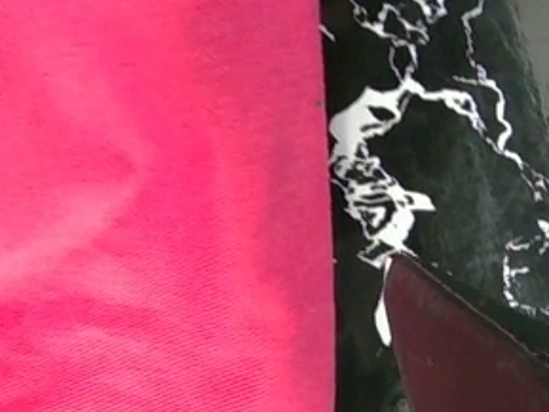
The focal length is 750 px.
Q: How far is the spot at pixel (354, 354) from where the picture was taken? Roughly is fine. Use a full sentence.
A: The distance from the camera to the spot at pixel (354, 354) is 25 cm.
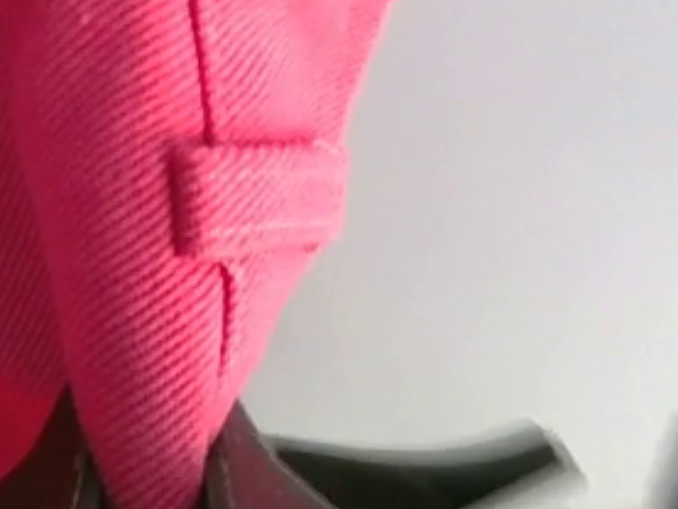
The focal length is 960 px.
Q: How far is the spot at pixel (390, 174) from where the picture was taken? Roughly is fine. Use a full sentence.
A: The distance from the camera to the spot at pixel (390, 174) is 72 cm.
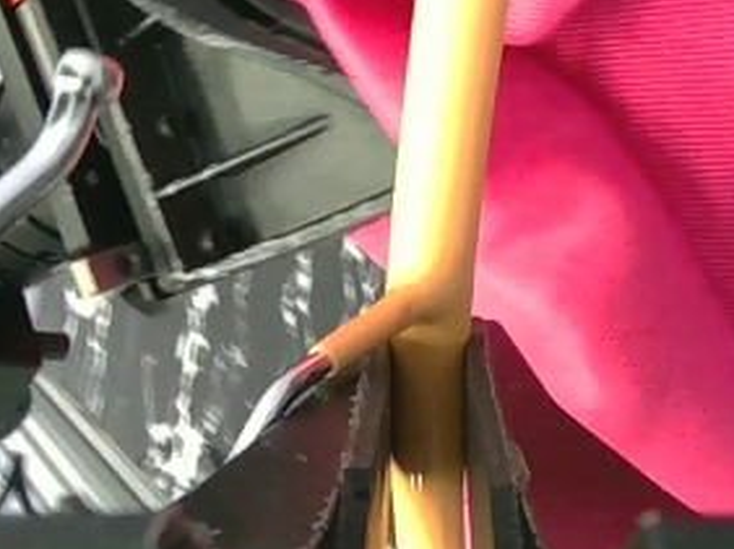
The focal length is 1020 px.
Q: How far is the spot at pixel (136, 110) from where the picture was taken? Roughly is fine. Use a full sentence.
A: The distance from the camera to the spot at pixel (136, 110) is 24 cm.
